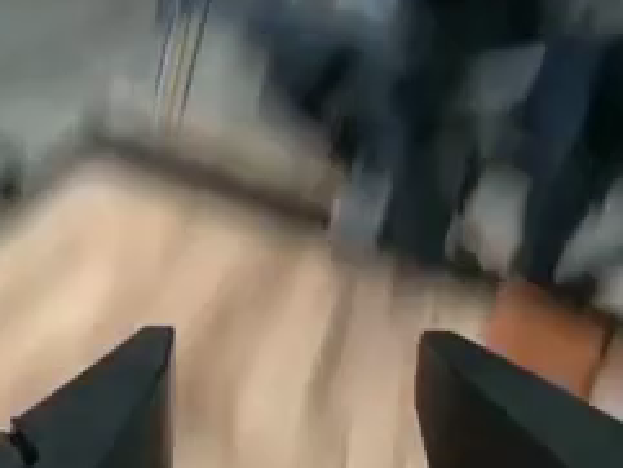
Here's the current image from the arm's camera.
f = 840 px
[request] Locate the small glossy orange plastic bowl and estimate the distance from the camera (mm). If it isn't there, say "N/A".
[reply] N/A
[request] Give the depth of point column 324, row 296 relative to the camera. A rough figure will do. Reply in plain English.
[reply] Point column 324, row 296 is at a depth of 845 mm.
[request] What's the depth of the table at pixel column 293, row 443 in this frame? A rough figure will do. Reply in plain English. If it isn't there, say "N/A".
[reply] Looking through the camera, the table at pixel column 293, row 443 is about 644 mm away.
